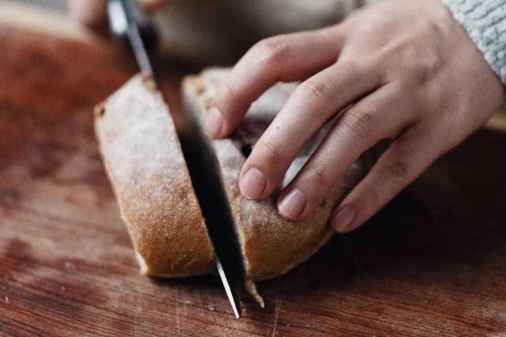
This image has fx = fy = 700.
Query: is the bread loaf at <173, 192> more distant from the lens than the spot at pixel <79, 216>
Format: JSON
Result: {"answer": false}
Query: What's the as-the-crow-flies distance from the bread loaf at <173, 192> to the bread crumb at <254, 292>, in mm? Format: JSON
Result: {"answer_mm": 58}
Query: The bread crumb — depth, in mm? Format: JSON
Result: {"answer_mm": 319}
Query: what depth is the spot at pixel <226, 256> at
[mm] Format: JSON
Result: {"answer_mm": 337}
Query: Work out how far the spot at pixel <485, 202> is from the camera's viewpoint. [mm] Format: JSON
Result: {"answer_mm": 374}
